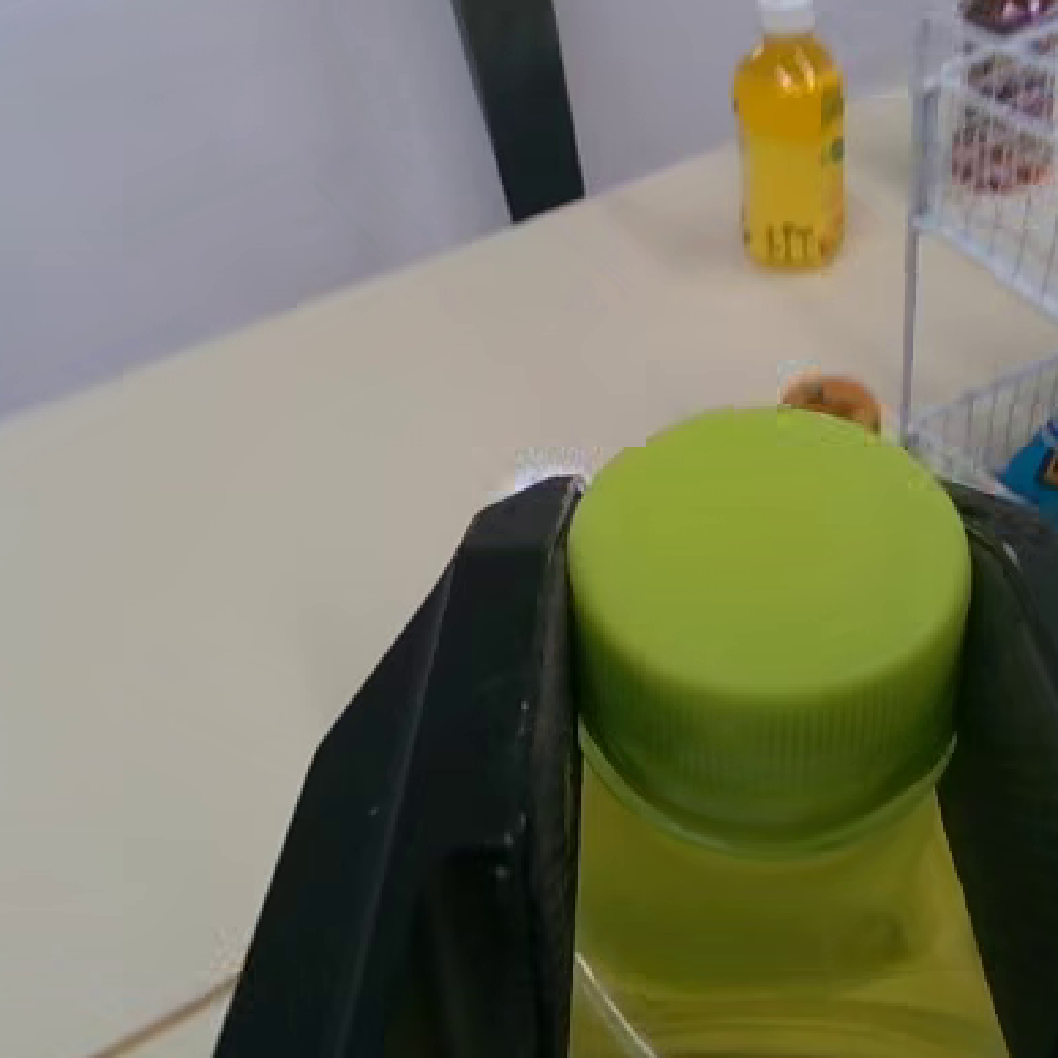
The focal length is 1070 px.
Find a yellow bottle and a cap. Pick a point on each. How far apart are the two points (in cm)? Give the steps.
Yellow bottle: pixel (789, 96), depth ~ 55.9 cm
Cap: pixel (764, 560), depth ~ 7.8 cm
Offset across the image ~ 18.6 cm
Depth offset = 55.9 - 7.8 = 48.1 cm
Distance = sqrt(offset across the image**2 + depth offset**2) = sqrt(18.6**2 + 48.1**2) = 51.6 cm
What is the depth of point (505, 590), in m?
0.075
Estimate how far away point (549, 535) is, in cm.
8.1
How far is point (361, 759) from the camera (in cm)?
6.4
